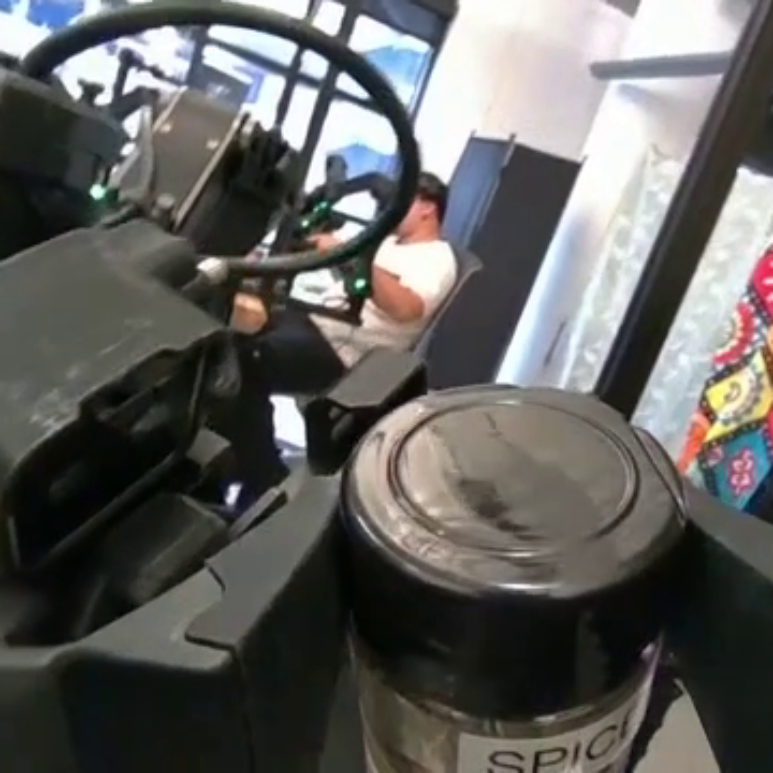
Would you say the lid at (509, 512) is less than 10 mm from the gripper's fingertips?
no
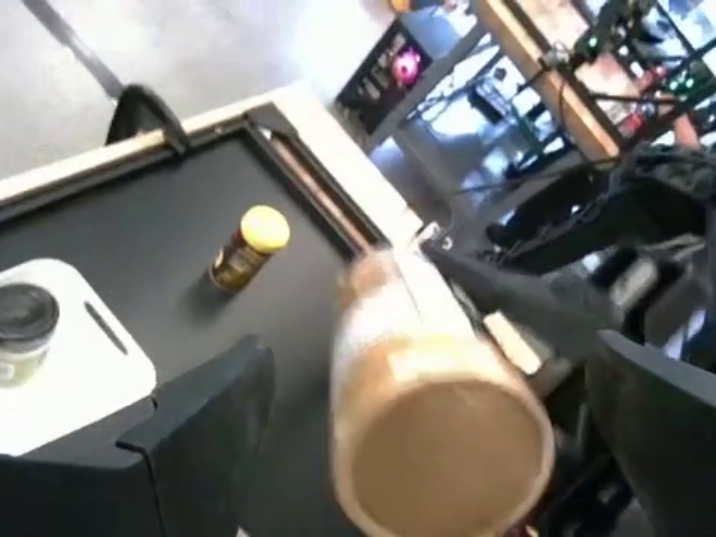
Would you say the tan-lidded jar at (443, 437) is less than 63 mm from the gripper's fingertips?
yes
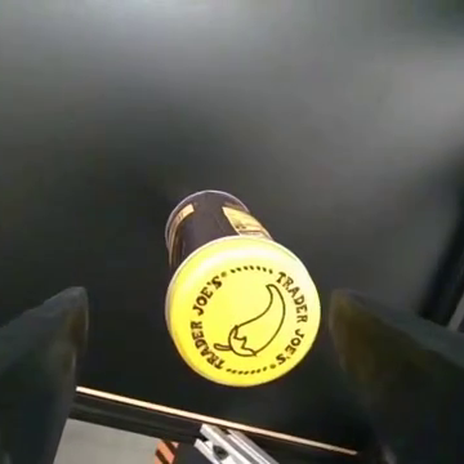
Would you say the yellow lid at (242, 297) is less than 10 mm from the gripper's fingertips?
no
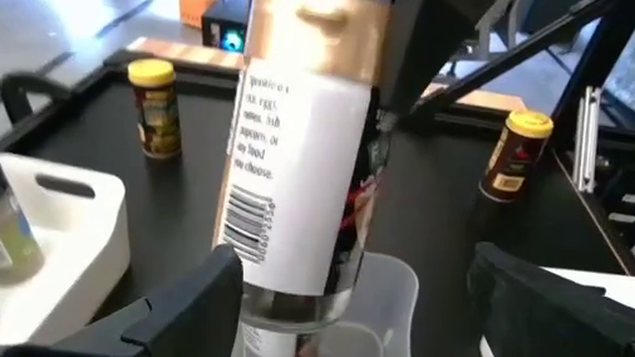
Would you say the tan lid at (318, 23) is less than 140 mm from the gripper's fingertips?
yes
